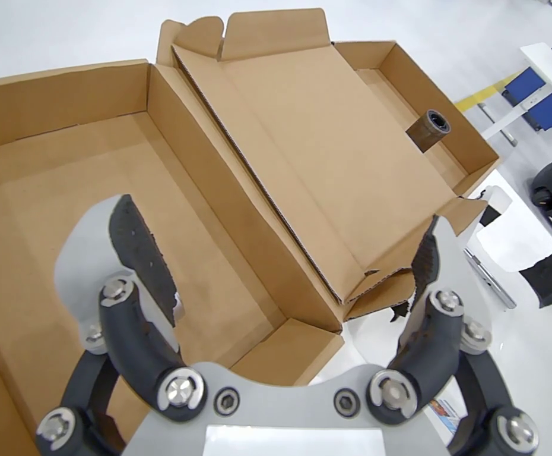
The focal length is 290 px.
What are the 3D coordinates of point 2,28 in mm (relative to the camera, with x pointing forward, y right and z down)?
(1017, -1108, -793)

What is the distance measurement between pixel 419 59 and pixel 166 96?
2.817 metres

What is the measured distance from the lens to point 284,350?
0.241 metres

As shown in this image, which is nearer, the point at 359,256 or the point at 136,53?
the point at 359,256

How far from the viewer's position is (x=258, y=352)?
25.5cm

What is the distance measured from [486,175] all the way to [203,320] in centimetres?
48.9

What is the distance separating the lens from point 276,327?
0.282 m

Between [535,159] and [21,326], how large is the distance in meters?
3.395

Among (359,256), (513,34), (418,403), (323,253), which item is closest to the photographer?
(418,403)

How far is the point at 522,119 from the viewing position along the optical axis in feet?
8.654

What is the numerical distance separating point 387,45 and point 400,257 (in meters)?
0.468

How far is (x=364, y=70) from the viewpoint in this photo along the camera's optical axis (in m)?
0.552

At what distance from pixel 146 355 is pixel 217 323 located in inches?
7.97

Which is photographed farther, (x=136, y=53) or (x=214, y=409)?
(x=136, y=53)

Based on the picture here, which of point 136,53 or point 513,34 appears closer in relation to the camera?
point 136,53

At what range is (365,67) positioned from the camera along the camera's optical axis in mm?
543

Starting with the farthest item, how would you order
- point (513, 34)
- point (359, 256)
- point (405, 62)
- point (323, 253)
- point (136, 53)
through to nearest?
point (513, 34), point (136, 53), point (405, 62), point (359, 256), point (323, 253)

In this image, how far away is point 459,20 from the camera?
327.1 cm

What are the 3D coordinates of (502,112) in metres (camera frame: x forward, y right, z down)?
(2.497, 2.189, -1.109)

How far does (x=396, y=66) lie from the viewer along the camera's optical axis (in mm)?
561

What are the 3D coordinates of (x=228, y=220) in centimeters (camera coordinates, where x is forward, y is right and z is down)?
(29.3, -4.9, -0.7)

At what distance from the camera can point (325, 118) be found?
0.357 meters

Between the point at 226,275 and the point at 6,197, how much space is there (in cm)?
20.2
